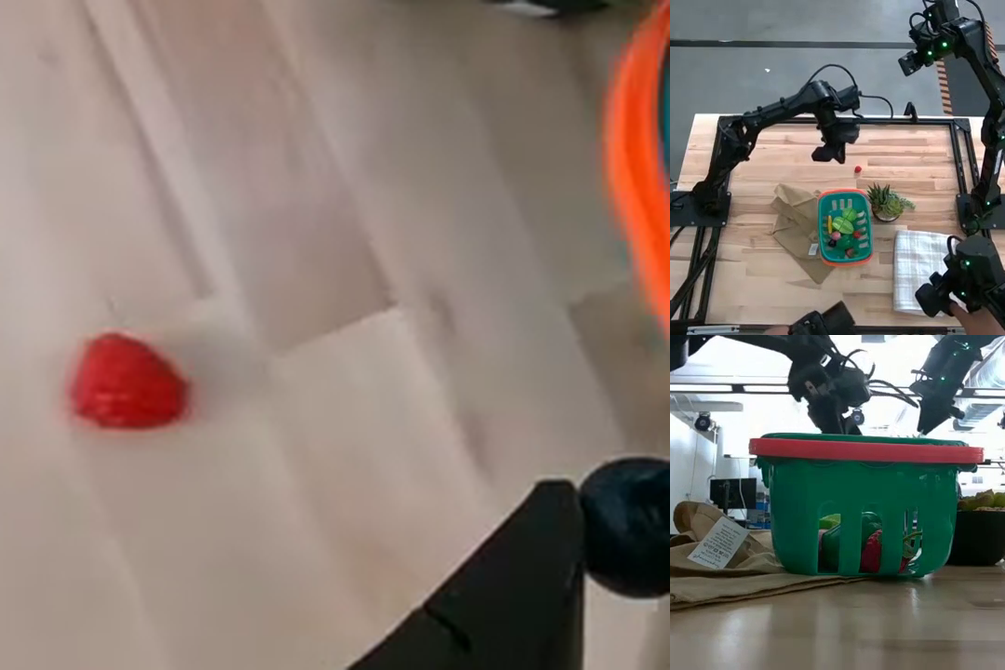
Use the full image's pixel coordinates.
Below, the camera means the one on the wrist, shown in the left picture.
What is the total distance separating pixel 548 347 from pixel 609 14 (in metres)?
0.109

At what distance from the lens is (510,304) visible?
11.24 inches

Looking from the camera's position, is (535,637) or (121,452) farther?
(121,452)

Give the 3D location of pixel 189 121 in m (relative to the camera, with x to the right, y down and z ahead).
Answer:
(-0.037, -0.057, 0.286)

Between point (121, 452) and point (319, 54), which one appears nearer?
point (121, 452)

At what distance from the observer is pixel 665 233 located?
8.00 inches

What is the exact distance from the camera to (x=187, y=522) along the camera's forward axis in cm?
26.7

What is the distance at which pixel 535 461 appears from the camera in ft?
0.912

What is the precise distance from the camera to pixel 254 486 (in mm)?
270

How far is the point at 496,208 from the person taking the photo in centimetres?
29.0

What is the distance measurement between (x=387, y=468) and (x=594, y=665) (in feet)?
0.264

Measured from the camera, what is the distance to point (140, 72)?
287mm

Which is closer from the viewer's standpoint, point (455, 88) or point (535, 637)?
point (535, 637)

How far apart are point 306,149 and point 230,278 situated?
0.139 feet

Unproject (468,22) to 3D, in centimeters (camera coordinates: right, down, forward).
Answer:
(4.0, -9.3, 29.9)

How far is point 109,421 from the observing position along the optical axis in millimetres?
260

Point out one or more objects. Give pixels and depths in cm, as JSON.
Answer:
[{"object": "small dark berry", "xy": [647, 529], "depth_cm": 9.8}]

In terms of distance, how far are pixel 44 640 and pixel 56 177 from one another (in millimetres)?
116
